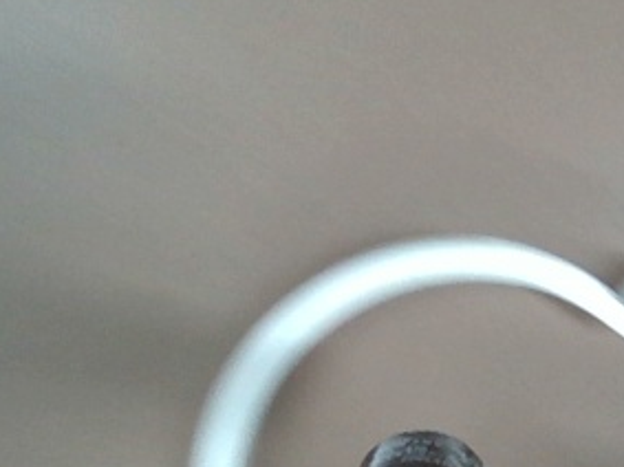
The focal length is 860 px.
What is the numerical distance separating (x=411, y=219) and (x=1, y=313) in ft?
0.43

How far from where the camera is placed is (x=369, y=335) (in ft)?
0.90

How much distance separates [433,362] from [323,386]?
0.04m

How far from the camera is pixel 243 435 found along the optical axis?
0.26 meters

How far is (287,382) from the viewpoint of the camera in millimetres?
276

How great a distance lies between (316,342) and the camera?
0.902 ft

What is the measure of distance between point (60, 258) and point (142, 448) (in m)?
0.07

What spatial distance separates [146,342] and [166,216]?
4.0 cm

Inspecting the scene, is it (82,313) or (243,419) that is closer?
(243,419)

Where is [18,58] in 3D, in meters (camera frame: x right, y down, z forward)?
(-0.087, -0.052, 0.280)

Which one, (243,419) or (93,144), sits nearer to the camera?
(243,419)

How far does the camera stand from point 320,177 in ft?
0.90

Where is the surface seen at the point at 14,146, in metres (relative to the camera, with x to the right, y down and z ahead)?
(-0.089, -0.026, 0.282)

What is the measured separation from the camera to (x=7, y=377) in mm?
285

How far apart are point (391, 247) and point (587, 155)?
6.9cm

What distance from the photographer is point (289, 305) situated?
257mm

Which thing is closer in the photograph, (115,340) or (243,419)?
(243,419)

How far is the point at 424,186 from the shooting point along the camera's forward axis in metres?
0.27

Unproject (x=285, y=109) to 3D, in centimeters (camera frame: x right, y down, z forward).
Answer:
(-0.7, -3.8, 27.4)

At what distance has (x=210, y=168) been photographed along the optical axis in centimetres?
27.6

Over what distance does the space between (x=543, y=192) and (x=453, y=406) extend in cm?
7.5
